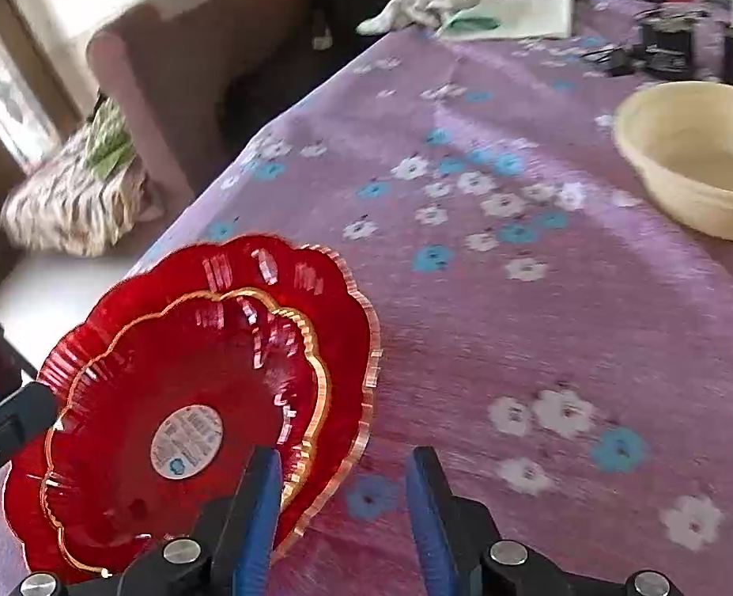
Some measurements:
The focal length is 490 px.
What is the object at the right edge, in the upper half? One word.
Bowl
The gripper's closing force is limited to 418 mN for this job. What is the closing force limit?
418 mN
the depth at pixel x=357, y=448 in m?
About 0.154 meters
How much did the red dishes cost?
I can't tell their price from the photo.
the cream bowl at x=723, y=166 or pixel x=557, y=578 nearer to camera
Pixel x=557, y=578
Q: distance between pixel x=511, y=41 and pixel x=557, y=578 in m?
About 0.589 meters
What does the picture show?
A gripper is over a table with a purple floral cloth, near two nested red scalloped dishes with gold rims and a cream bowl.
